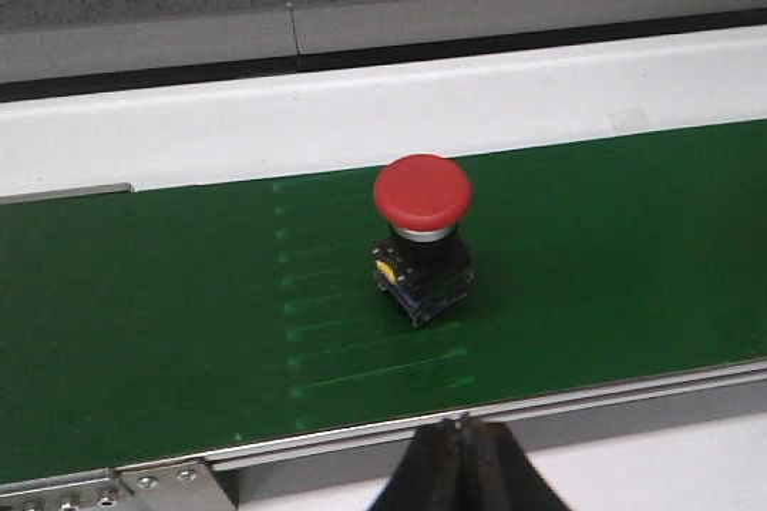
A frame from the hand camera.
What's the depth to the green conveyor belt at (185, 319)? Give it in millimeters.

321 millimeters, roughly.

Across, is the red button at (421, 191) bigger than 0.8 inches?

Yes

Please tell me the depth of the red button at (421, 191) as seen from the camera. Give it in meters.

About 0.275 meters.

